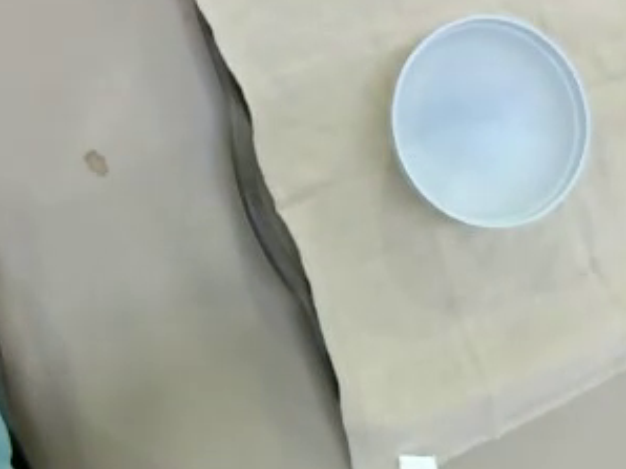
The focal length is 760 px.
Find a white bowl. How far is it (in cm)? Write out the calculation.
Pixel: (488, 99)
Edges: (490, 15), (490, 226)
Apparent size = 226 - 15 = 211 px
Real size ≈ 11.6 cm
Depth = focal length * real size / apparent size = 760 * 11.6 / 211 = 41.8 cm
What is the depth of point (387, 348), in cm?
43.3
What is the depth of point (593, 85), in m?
0.45
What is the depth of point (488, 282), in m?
0.45
